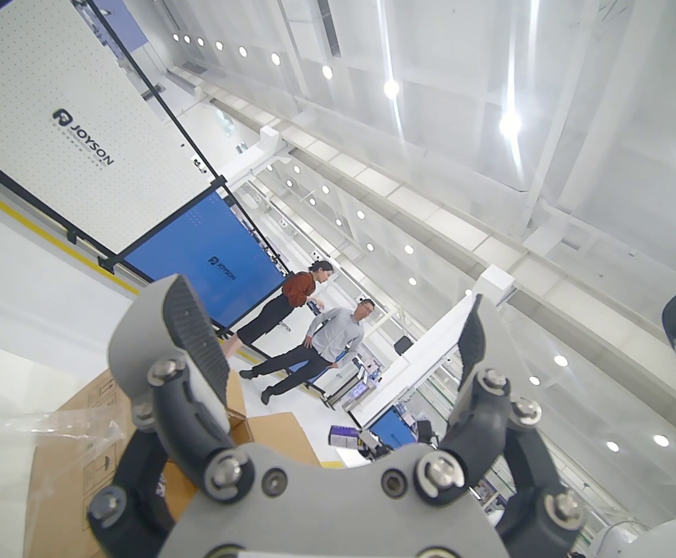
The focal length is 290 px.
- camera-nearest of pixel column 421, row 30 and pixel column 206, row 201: Pixel column 206, row 201
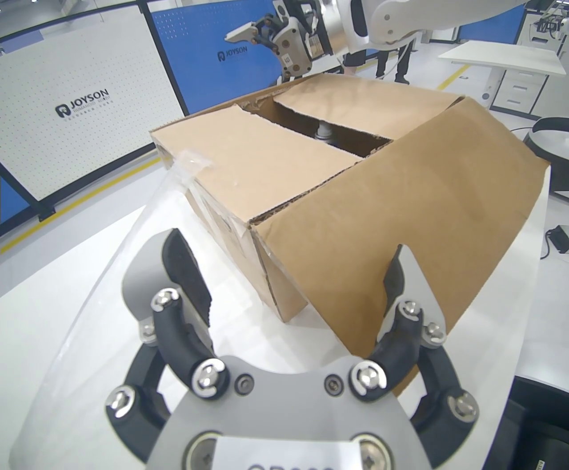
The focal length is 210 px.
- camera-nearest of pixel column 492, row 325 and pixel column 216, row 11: Pixel column 492, row 325
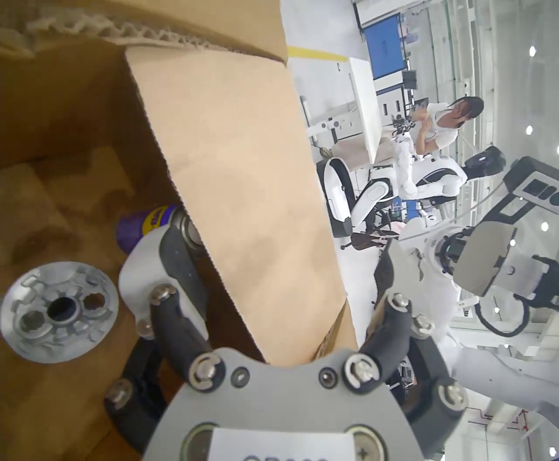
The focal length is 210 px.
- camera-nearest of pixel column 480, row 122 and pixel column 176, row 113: Pixel column 176, row 113
